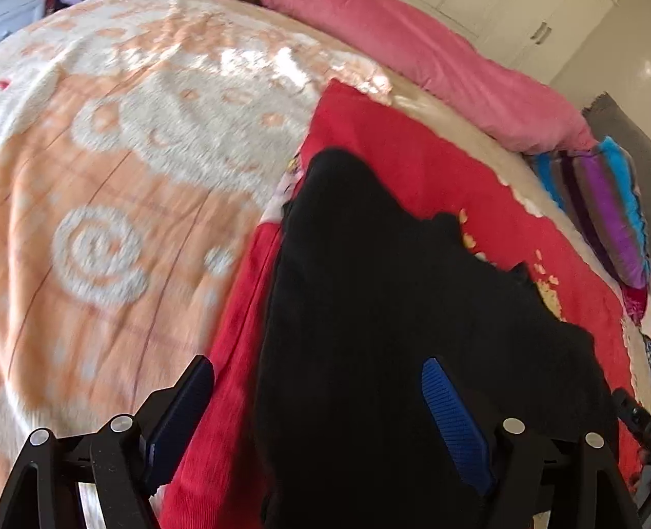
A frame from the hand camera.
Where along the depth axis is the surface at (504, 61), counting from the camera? about 188.7cm
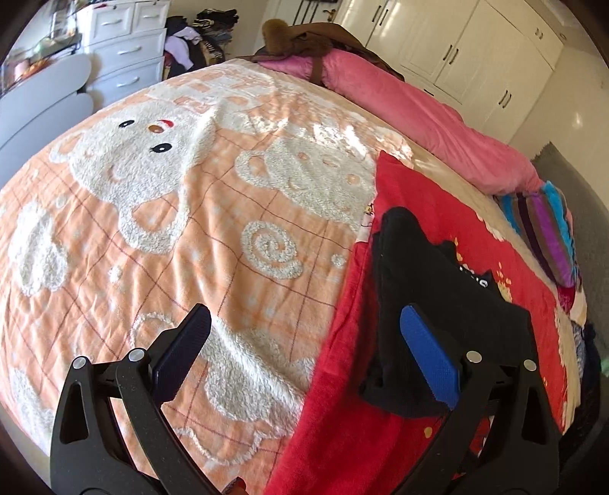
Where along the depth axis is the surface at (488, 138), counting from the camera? about 64.4cm
